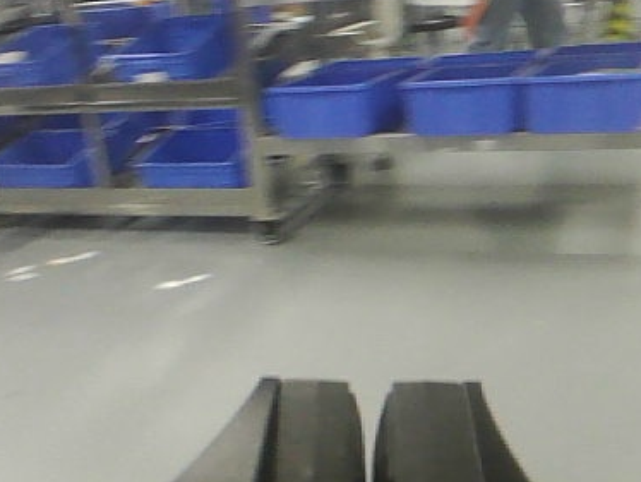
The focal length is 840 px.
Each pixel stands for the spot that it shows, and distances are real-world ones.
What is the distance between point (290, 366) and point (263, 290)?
50.0 centimetres

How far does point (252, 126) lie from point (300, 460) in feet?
8.812

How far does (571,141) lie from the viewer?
7.788 ft

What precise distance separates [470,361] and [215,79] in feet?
4.250

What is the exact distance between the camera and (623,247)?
257.6 centimetres

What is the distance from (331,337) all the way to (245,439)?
2.151 metres

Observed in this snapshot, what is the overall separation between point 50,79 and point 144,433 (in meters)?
1.619

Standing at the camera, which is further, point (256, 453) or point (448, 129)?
point (448, 129)

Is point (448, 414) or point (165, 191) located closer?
point (448, 414)

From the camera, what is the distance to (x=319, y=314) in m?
2.375

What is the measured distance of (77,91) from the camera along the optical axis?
2.952 meters

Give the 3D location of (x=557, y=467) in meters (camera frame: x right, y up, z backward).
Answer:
(0.453, -0.433, -1.615)

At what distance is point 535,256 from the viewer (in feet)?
8.473

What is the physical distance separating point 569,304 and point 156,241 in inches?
60.48

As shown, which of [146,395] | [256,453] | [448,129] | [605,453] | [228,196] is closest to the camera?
[256,453]

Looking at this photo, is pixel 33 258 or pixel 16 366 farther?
pixel 33 258

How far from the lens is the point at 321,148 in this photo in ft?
8.738

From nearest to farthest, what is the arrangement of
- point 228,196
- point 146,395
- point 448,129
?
1. point 146,395
2. point 448,129
3. point 228,196

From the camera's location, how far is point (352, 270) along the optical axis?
8.696ft

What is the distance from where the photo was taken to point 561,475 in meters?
1.591

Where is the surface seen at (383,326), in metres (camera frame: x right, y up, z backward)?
(0.167, -0.229, -2.258)

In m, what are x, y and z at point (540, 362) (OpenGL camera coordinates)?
(0.520, -0.288, -1.993)

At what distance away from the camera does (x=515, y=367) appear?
6.497 ft
